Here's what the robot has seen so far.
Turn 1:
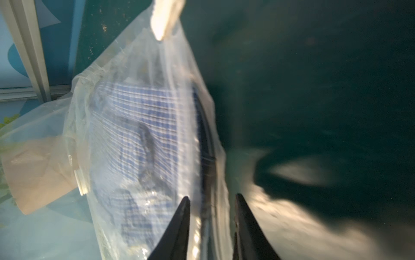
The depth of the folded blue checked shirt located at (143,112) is 11.5 centimeters.
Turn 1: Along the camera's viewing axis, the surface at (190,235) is 10.2 centimeters out.
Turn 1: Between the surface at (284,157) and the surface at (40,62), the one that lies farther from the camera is the surface at (40,62).
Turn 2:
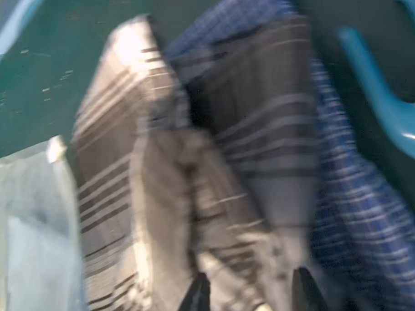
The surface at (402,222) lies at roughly 13.6 centimeters from the camera.
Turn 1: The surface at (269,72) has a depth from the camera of 7.7 centimeters.
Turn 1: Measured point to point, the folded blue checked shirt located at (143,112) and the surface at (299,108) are 10.5 centimeters apart.
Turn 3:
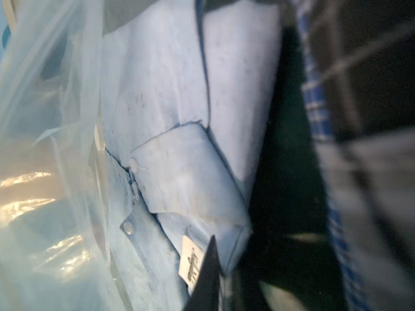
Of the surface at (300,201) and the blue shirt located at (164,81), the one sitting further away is the blue shirt located at (164,81).
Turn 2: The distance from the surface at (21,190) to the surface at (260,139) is 37.2 centimeters.
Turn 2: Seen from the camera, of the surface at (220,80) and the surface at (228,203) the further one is the surface at (220,80).
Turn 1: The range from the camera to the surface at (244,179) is 10.2 centimeters.
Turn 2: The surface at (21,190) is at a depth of 41.1 centimeters.
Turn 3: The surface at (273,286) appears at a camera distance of 8.2 centimeters.
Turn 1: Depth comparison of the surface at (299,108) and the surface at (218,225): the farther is the surface at (218,225).
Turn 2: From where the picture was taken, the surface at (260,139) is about 14.2 centimeters away.
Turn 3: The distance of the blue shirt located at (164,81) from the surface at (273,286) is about 10.8 centimeters.
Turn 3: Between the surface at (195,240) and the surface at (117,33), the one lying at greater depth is the surface at (117,33).
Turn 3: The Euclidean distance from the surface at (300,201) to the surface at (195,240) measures 5.8 centimeters.
